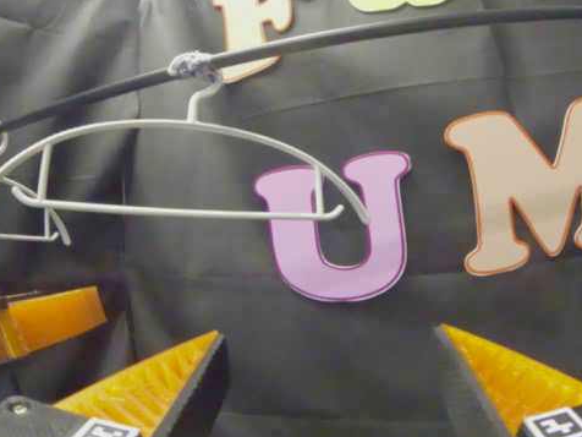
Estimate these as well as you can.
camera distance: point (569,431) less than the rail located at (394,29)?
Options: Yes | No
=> Yes
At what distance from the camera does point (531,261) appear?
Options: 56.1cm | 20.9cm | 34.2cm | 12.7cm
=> 56.1cm
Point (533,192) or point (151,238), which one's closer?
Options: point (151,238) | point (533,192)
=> point (533,192)
